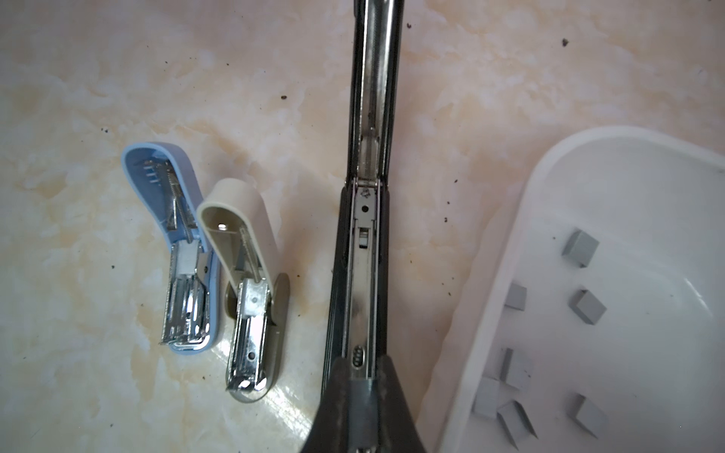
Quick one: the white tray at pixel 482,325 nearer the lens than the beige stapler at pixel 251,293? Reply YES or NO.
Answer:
YES
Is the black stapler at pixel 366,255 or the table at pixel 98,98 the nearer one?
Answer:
black stapler
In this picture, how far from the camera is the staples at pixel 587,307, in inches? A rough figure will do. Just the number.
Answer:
6
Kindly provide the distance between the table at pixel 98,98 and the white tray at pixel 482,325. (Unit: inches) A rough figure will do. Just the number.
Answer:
11
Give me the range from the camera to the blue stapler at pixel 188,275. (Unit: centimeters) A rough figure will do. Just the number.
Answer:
15
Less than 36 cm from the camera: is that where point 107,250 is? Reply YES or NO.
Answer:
YES
